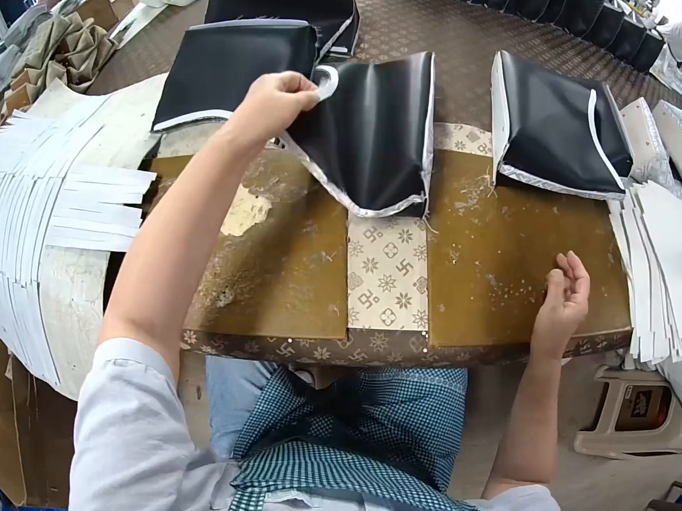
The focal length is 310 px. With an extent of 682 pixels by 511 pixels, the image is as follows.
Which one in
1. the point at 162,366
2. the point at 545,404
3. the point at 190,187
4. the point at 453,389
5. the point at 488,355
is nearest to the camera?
the point at 162,366

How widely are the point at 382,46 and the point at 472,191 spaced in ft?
1.431

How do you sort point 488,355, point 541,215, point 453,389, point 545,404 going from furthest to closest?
point 453,389
point 541,215
point 488,355
point 545,404

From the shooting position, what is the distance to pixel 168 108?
0.490 metres

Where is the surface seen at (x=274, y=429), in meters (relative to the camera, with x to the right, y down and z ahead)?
(-0.119, 0.294, 0.462)

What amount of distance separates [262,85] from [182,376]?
120.9 cm

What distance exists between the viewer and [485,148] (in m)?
0.494

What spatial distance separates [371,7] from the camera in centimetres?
69.2

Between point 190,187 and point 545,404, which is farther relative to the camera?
point 545,404

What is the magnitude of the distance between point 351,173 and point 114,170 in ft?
1.424

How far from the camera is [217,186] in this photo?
0.271m

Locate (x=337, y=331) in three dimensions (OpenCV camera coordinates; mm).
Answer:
(-5, 96, 387)

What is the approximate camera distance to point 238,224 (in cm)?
44.2

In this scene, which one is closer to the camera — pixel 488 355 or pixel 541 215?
pixel 488 355

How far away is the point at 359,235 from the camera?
43.9 cm

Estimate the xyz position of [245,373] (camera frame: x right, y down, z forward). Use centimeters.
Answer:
(-18.3, 21.9, 53.5)

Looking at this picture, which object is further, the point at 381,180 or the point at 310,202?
the point at 310,202

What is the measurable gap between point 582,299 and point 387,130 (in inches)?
13.69

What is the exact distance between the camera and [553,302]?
12.77 inches

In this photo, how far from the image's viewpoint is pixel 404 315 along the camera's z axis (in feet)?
1.303

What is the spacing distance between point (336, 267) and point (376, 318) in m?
0.086

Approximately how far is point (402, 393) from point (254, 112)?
1.637 ft

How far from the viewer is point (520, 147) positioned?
38.6 centimetres
